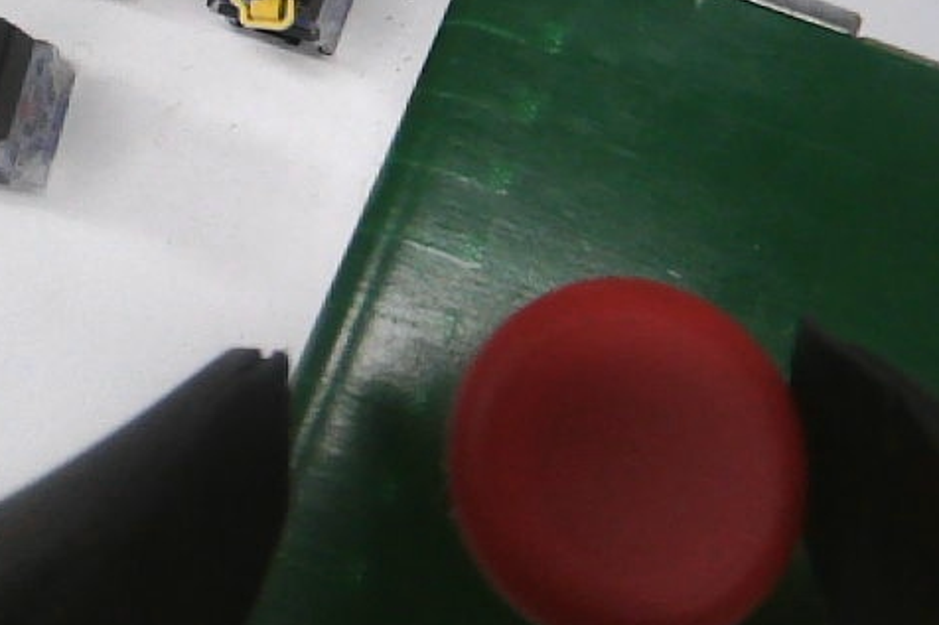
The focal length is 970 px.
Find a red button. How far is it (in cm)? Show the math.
Pixel: (626, 450)
Endpoints: (450, 467), (803, 467)
Apparent size = 803 - 450 = 353 px
True size ≈ 3.9 cm
Distance from the camera = focal length · true size / apparent size = 970 · 3.9 / 353 = 10.7 cm
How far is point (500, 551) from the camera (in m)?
0.10
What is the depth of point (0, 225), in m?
0.25
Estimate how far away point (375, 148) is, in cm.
25.6
